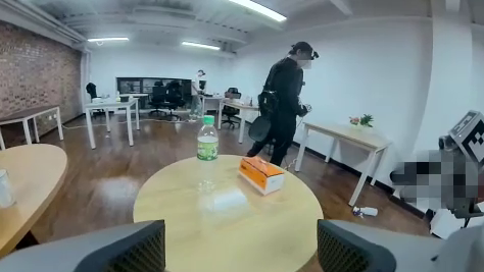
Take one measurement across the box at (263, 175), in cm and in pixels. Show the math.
Physical span ≈ 16.4 cm
Edges: (244, 158), (279, 188)
Apparent span = √((279 - 244)² + (188 - 158)²) = 46 px
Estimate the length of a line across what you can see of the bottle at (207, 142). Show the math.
Physical span ≈ 12.6 cm
Edges: (207, 115), (207, 160)
Apparent span = 160 - 115 = 45 px
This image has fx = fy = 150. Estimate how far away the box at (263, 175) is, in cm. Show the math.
Depth = focal length × physical span / apparent span = 150 × 16.4 / 46 = 53.5 cm
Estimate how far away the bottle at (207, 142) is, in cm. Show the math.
Depth = focal length × physical span / apparent span = 150 × 12.6 / 45 = 42.0 cm
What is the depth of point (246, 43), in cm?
459.4
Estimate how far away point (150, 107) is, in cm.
529.7
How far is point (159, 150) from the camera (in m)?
2.414
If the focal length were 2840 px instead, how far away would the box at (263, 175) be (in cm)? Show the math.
Depth = focal length × physical span / apparent span = 2840 × 16.4 / 46 = 1012.5 cm
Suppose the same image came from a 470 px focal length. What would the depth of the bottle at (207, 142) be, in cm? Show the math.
Depth = focal length × physical span / apparent span = 470 × 12.6 / 45 = 131.6 cm
